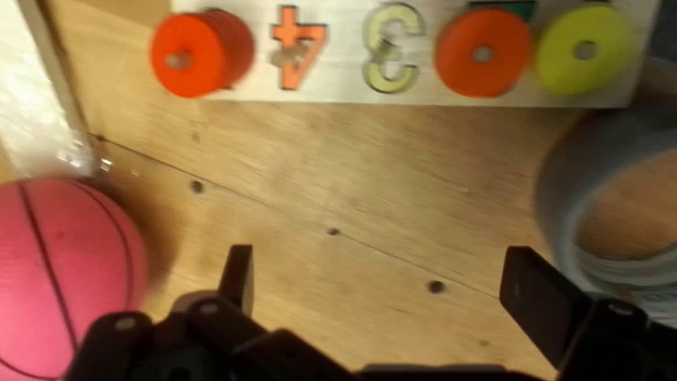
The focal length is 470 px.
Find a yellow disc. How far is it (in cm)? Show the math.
Pixel: (585, 52)
Edges: (578, 8), (590, 90)
Apparent span = √((590 - 578)² + (90 - 8)²) = 83 px
Physical span ≈ 3.4 cm
Distance = focal length · physical span / apparent span = 470 · 3.4 / 83 = 19.3 cm
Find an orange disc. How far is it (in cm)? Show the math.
Pixel: (486, 40)
Edges: (435, 52), (531, 52)
Apparent span = 531 - 435 = 96 px
Physical span ≈ 3.7 cm
Distance = focal length · physical span / apparent span = 470 · 3.7 / 96 = 18.1 cm
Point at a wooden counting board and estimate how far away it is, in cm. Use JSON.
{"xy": [526, 43], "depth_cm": 18.7}
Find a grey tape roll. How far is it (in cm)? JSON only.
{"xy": [619, 138], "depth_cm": 19.0}
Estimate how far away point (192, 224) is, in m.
0.304
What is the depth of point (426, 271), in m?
0.277
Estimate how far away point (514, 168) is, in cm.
24.1
